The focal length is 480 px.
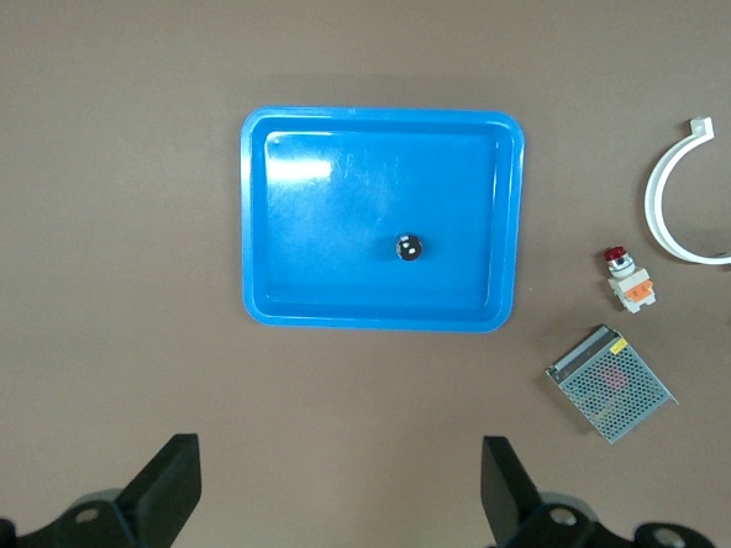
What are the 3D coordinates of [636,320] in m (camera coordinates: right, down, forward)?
(0.357, 0.061, 0.622)

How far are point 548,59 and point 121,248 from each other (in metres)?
0.586

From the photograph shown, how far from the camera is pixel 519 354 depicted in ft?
2.076

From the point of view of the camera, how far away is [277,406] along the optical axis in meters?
0.652

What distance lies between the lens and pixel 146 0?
578 mm

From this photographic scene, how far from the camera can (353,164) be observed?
23.57 inches

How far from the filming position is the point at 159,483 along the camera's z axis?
12.2cm

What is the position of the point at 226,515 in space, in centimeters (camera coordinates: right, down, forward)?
(-19.9, 34.6, 67.8)

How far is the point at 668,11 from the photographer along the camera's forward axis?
0.565 metres

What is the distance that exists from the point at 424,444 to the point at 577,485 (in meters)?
0.225

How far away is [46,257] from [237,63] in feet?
1.164

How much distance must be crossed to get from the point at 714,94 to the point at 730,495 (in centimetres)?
54.3

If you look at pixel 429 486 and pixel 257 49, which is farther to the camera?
pixel 429 486

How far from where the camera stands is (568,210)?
603 mm

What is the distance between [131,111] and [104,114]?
0.114 ft

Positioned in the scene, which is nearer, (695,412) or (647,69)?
(647,69)

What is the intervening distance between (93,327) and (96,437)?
0.522 feet

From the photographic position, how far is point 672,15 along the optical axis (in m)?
0.565

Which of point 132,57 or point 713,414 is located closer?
point 132,57

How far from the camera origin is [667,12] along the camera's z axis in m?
0.565

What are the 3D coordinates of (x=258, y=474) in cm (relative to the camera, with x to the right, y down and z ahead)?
(-15.0, 28.2, 66.8)
